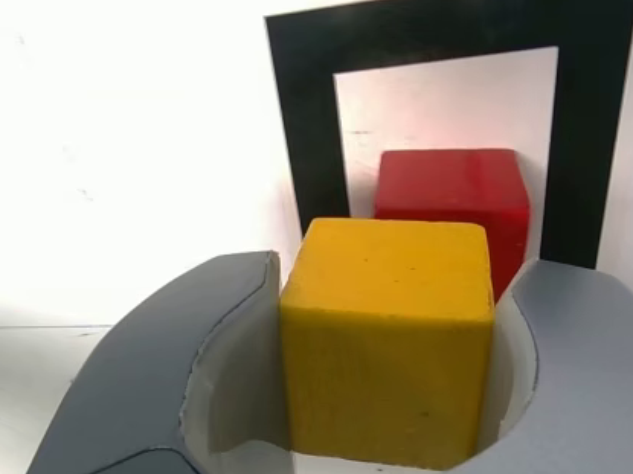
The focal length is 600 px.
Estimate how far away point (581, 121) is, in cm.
17.0
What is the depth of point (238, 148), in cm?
19.5
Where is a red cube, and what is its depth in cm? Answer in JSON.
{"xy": [473, 186], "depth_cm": 16.0}
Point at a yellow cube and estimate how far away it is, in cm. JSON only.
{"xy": [389, 407], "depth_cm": 11.5}
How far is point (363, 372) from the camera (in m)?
0.113
